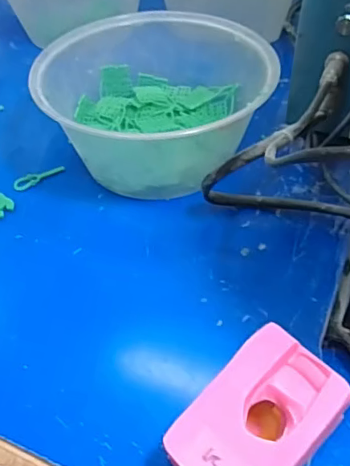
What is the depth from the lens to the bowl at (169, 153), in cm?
38.5
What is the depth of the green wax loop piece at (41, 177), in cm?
38.2
